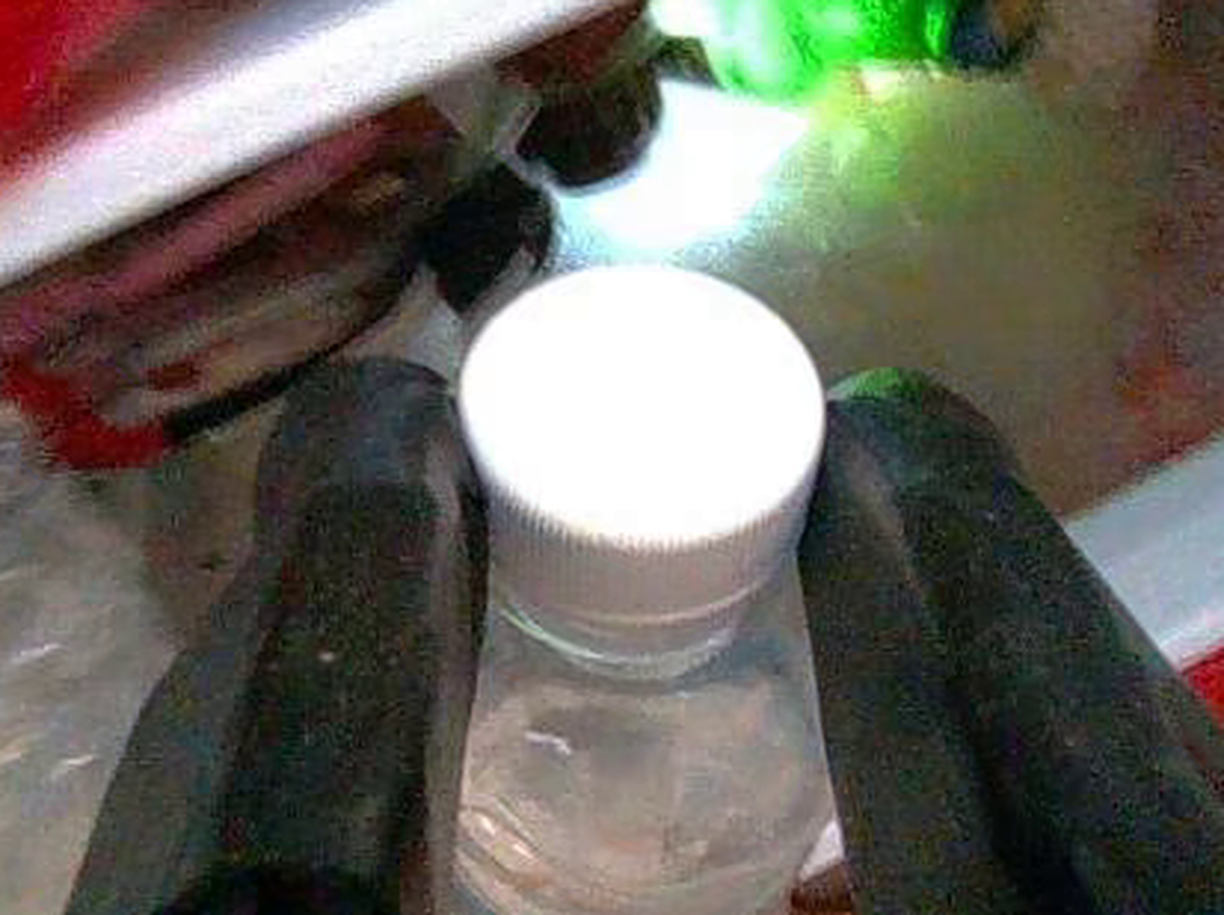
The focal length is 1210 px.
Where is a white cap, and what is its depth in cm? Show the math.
Position in the image: (644, 404)
Endpoints: (626, 266), (669, 652)
Size in pixels = sqrt((669 - 626)**2 + (652 - 266)**2) = 388 px
True size ~ 3.2 cm
Depth = focal length * true size / size in pixels = 1210 * 3.2 / 388 = 10.0 cm
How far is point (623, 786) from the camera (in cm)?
10.9
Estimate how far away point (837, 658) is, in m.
0.086
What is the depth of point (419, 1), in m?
0.123
